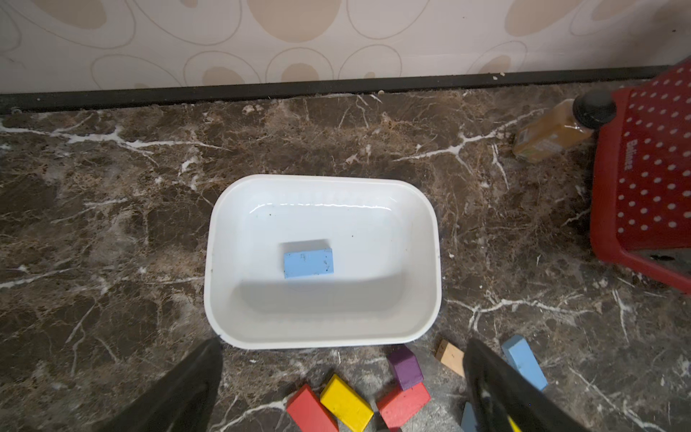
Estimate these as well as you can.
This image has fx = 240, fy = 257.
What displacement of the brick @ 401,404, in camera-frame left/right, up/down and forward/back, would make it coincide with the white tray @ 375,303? 2.8 cm left, 10.2 cm up and 2.7 cm forward
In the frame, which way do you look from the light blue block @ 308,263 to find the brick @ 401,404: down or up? down
